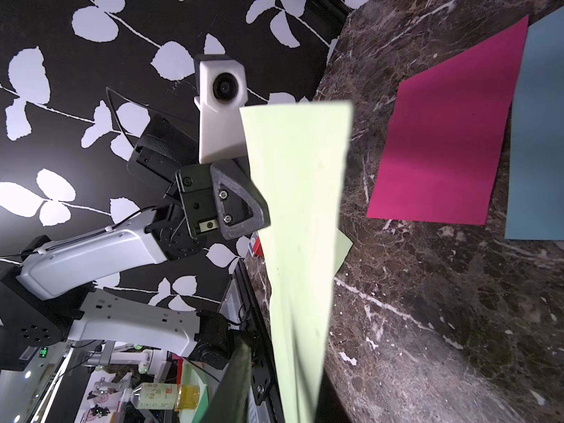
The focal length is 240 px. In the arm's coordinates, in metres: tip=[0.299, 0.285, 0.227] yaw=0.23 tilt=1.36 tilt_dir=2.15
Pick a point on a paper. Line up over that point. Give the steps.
Paper: pixel (452, 106)
Going straight down, the gripper lands at: (511, 393)
Gap right in the picture ≈ 0.087 m (as if seen from straight overhead; perspective puts the point's pixel left of the landing spot)
Gap up in the picture ≈ 0.264 m
Picture right, in the arm's axes = (cos(yaw), sin(yaw)) = (cos(0.23), sin(0.23)) = (0.974, 0.228)
Picture up, in the arm's axes = (-sin(yaw), cos(yaw)) = (-0.228, 0.974)
Move = gap right * picture right + gap up * picture up = 0.087 * (0.974, 0.228) + 0.264 * (-0.228, 0.974) = (0.025, 0.277) m
Target = tip + move = (0.299, 0.285) + (0.025, 0.277) = (0.324, 0.562) m
Distance to move = sqrt(0.025^2 + 0.277^2) = 0.278 m
Lined up to begin with (within 0.02 m)? 0.278 >= 0.02, so no
